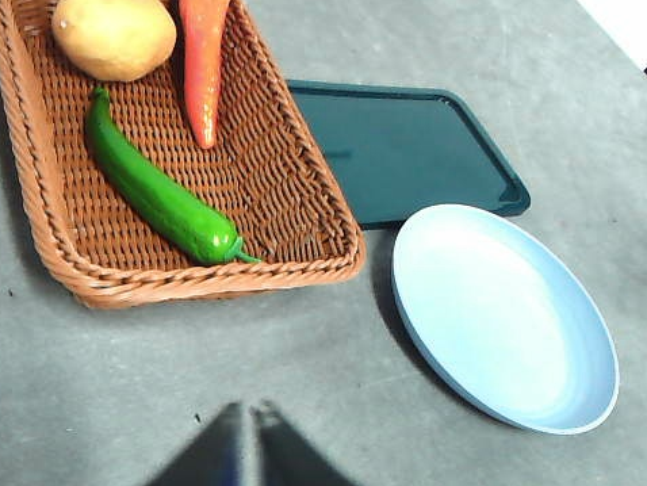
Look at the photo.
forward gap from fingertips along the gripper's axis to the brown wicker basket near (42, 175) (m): 0.207
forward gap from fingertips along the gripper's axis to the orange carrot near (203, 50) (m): 0.355
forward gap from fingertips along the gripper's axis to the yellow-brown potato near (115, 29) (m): 0.317
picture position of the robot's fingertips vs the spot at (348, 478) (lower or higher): higher
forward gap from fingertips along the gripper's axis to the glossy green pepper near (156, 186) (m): 0.259
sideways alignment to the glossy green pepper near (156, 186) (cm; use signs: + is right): -5.7
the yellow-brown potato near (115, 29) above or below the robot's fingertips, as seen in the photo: above
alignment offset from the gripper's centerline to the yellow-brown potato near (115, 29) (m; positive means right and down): (-0.086, -0.094)
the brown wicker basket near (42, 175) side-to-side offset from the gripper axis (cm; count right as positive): -10.7
